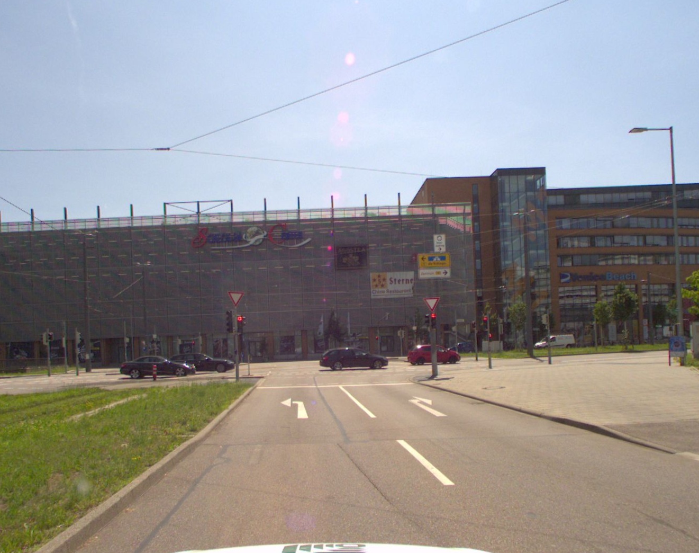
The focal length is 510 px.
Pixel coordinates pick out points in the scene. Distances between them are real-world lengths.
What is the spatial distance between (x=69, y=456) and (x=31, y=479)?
4.89 feet

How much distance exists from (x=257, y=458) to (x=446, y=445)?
2995 millimetres

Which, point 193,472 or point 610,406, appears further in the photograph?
point 610,406

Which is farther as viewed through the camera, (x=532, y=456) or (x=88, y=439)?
(x=88, y=439)

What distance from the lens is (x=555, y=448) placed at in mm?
7730

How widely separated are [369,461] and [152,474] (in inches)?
112

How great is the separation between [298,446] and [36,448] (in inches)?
163

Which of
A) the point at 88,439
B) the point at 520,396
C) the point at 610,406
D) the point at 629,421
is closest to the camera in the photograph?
the point at 88,439

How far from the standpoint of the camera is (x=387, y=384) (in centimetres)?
2215

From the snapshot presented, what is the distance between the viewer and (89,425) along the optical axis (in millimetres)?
9636

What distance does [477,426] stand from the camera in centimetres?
989

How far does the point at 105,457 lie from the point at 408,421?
6.25m

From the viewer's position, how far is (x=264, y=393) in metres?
18.3

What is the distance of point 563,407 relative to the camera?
469 inches

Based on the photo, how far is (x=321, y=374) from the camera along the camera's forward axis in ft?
100

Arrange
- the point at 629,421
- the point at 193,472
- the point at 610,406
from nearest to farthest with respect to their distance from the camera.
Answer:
the point at 193,472 → the point at 629,421 → the point at 610,406

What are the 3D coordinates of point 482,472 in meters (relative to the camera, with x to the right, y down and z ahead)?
(1.60, 2.37, 6.13)

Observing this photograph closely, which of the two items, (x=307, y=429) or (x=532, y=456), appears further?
(x=307, y=429)

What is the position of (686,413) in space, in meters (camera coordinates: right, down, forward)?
(6.45, 2.66, 10.10)

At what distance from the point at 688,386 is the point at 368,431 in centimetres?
976

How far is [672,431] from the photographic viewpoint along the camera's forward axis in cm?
863

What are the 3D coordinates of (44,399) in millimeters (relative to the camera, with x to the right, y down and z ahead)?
(-10345, 4056, 16215)

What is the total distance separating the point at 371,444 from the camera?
321 inches
